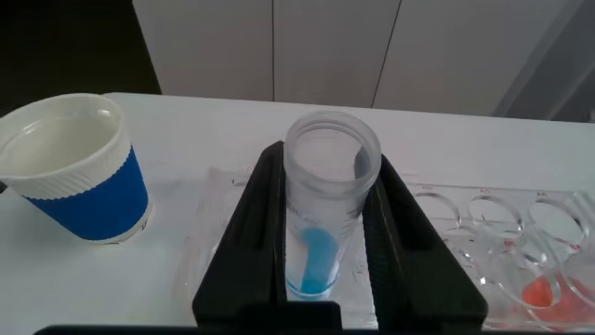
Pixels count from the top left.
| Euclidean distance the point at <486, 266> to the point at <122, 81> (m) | 2.00 |
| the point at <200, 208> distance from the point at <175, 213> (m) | 0.02 |
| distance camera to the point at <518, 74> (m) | 0.78 |
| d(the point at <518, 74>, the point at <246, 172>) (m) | 0.85 |
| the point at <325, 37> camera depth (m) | 0.99 |
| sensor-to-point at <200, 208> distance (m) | 0.25 |
